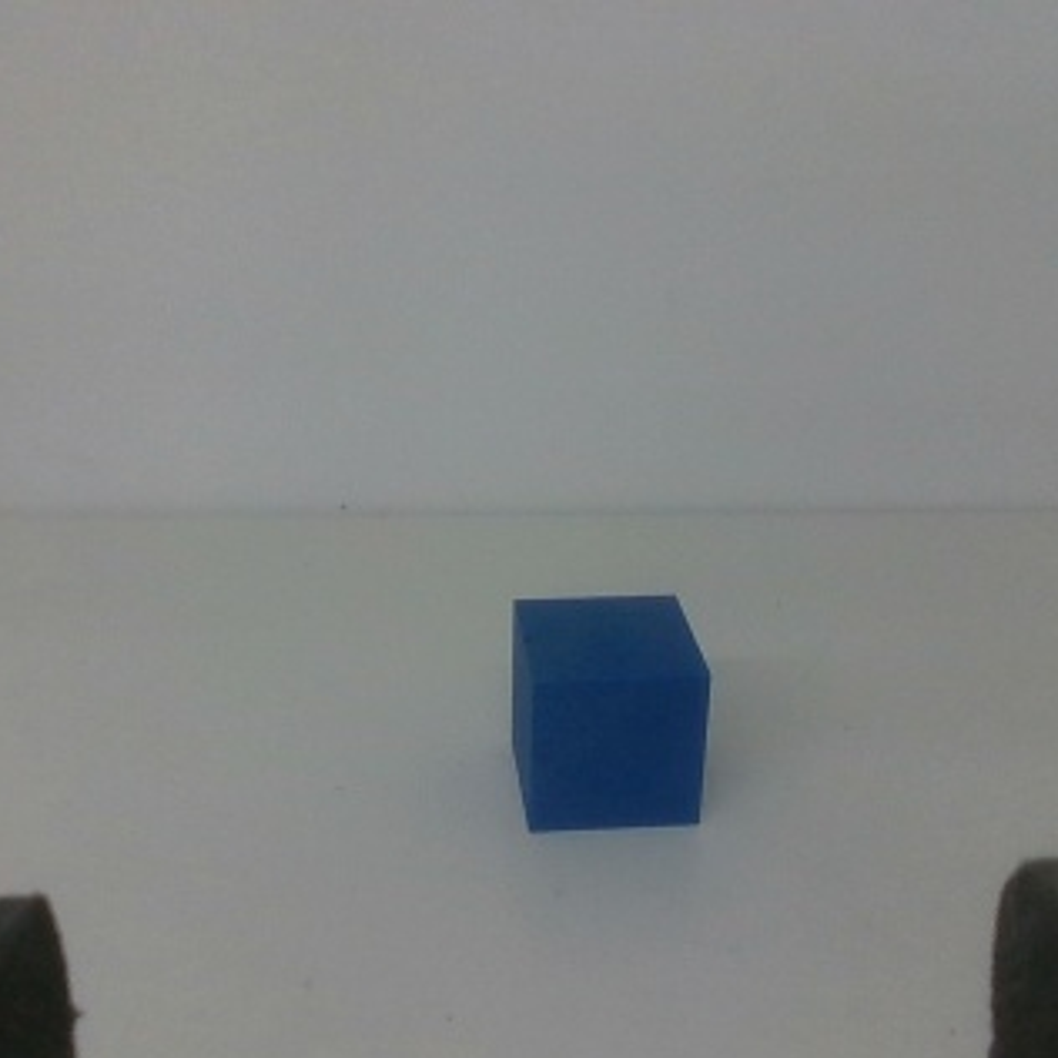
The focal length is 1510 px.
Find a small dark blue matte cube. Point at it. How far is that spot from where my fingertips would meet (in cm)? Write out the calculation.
Where the fingertips would meet: pixel (559, 975), depth ≈ 11.9 cm
Small dark blue matte cube: pixel (611, 674), depth ≈ 41.2 cm
Forward = object depth − fingertip depth = 41.2 − 11.9 = 29.3 cm
Right of the fingertips ≈ 2.3 cm
Down from the fingertips ≈ -1.1 cm
Total distance = √(forward² + right² + down²) = √(29.3² + 2.3² + (-1.1)²) = 29.4 cm
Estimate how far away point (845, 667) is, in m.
0.529
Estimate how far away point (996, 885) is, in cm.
41.6
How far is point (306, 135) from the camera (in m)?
0.580
